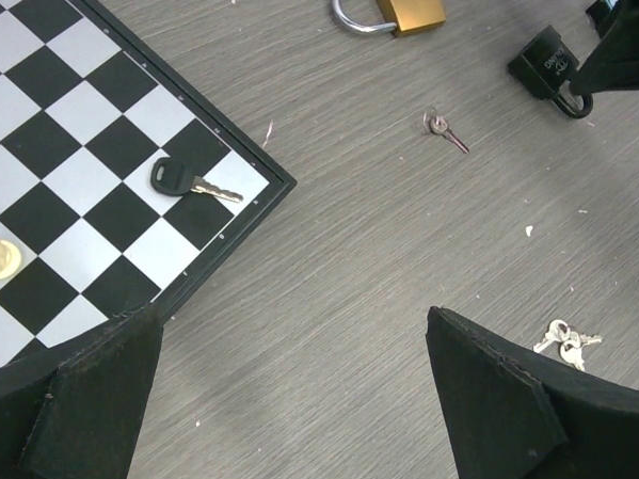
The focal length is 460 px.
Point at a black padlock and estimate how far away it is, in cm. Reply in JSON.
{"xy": [544, 64], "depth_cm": 41.9}
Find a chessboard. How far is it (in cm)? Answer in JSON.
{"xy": [19, 107], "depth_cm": 30.6}
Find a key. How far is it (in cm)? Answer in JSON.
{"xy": [173, 180], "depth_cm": 31.3}
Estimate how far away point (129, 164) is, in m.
0.314
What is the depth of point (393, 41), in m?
0.416
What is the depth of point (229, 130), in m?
0.336
